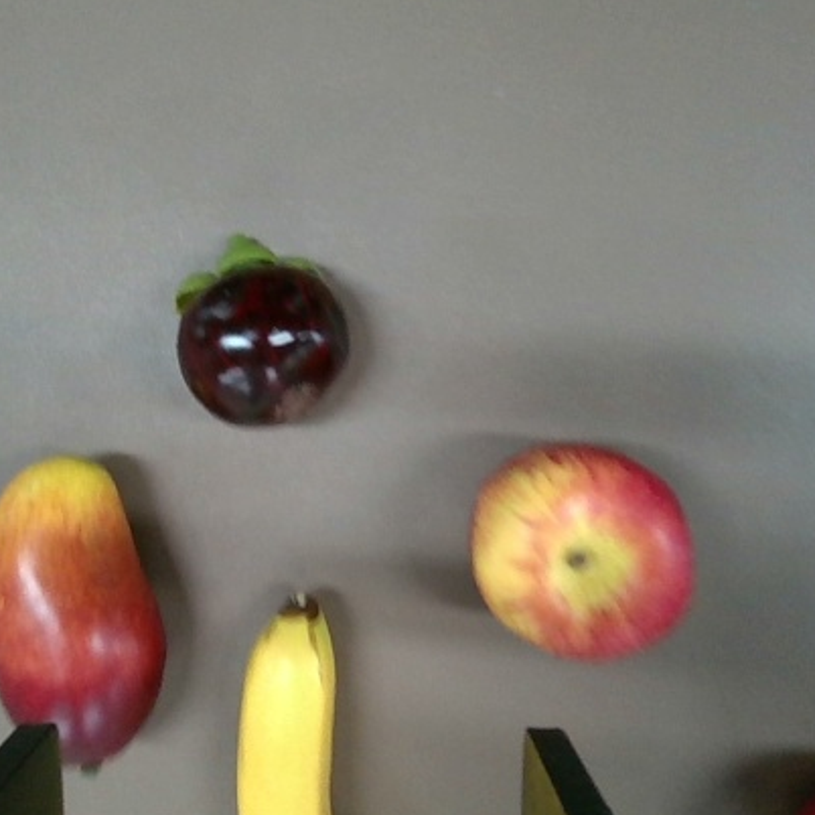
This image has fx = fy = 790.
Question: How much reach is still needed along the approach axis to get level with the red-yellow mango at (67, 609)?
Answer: 11.8cm or so.

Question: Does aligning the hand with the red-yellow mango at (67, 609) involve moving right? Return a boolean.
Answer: False

